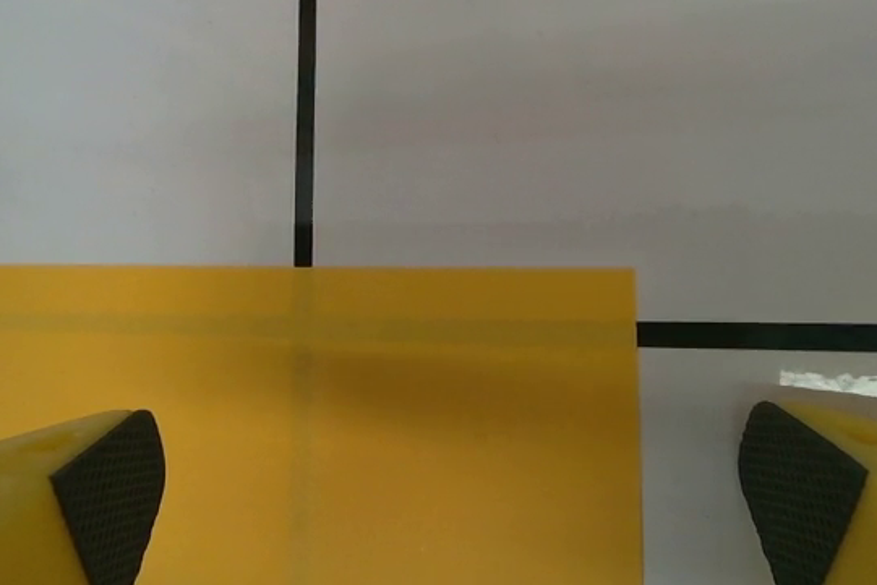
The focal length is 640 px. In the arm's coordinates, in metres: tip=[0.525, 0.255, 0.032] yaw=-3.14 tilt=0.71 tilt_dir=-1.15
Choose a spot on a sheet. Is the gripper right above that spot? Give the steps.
Sheet: at (406, 423)
Where the gripper would land: (481, 424)
Offset right in the picture ≈ -0.014 m
Offset up in the picture ≈ -0.001 m
Picture right, in the arm's axes = (cos(yaw), sin(yaw)) = (cos(-3.14), sin(-3.14)) = (-1.000, -0.002)
Picture up, in the arm's axes = (-sin(yaw), cos(yaw)) = (0.002, -1.000)
Move = offset right × picture right + offset up × picture up = -0.014 × (-1.000, -0.002) + (-0.001) × (0.002, -1.000) = (0.014, 0.001) m
Target = tip + move = (0.525, 0.255) + (0.014, 0.001) = (0.539, 0.256) m
Length of the move = √(0.014² + 0.001²) = 0.014 m
Lined up (within 0.02 m)? 0.014 < 0.02, so yes
